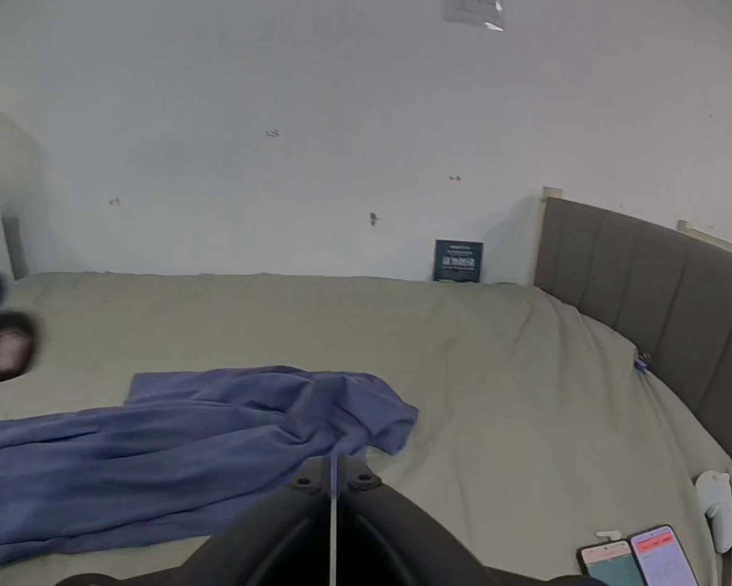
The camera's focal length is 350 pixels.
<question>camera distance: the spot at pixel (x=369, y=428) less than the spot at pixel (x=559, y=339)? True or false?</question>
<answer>true</answer>
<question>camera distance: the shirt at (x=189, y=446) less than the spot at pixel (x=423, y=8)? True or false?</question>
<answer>true</answer>
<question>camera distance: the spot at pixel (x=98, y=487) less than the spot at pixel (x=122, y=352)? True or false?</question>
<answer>true</answer>
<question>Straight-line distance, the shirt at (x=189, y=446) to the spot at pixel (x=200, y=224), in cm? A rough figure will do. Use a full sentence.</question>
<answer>The estimated distance from the spot at pixel (x=200, y=224) to the shirt at (x=189, y=446) is 97cm.</answer>
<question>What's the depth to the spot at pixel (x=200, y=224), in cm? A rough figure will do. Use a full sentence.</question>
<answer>The image puts the spot at pixel (x=200, y=224) at a depth of 115cm.</answer>
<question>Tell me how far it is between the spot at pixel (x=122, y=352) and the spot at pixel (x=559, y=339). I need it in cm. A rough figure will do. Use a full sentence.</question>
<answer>The spot at pixel (x=122, y=352) and the spot at pixel (x=559, y=339) sit about 93cm from each other.</answer>
